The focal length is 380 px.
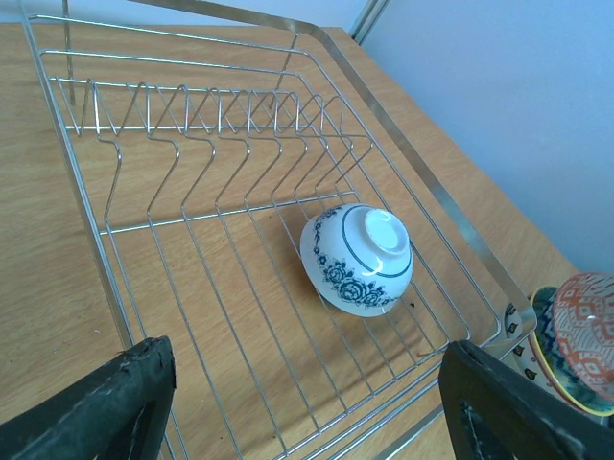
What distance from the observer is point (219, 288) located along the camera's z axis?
1.061 ft

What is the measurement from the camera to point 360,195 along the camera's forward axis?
0.49m

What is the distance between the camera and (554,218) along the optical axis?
691mm

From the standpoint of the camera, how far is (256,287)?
1.120 feet

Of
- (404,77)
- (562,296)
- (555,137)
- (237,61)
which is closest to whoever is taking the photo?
(562,296)

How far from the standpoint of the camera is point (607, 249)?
2.145 feet

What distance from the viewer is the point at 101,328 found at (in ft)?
0.86

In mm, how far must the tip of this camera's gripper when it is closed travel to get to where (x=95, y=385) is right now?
48

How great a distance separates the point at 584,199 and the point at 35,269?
31.04 inches

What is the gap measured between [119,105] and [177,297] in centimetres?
22.1

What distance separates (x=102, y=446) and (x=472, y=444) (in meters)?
0.07

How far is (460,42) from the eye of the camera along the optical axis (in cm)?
69.8

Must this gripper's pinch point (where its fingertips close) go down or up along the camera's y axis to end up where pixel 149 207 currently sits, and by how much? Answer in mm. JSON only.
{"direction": "up", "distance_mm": 51}

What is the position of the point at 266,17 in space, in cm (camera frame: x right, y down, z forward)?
(-4.2, -23.5, 41.8)

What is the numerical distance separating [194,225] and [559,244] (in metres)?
0.68

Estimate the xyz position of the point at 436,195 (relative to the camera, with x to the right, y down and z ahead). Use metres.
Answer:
(0.132, -0.032, 0.373)

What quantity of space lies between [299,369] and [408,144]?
244 mm

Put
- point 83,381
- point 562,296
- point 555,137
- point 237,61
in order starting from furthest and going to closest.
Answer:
point 555,137 → point 237,61 → point 562,296 → point 83,381

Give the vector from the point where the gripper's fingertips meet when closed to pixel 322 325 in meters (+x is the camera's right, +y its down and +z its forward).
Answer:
(0.017, 0.058, 0.255)

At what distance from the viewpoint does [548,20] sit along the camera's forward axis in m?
0.60

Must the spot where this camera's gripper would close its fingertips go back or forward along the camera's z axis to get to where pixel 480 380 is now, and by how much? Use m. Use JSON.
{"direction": "back", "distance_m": 0.022}

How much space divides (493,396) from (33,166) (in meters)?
0.36

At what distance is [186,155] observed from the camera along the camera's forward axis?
0.39m

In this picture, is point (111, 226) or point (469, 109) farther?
point (469, 109)

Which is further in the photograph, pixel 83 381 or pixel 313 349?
pixel 313 349

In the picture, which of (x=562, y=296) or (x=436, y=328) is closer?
(x=562, y=296)

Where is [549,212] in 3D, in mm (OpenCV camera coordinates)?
(456, -28, 692)
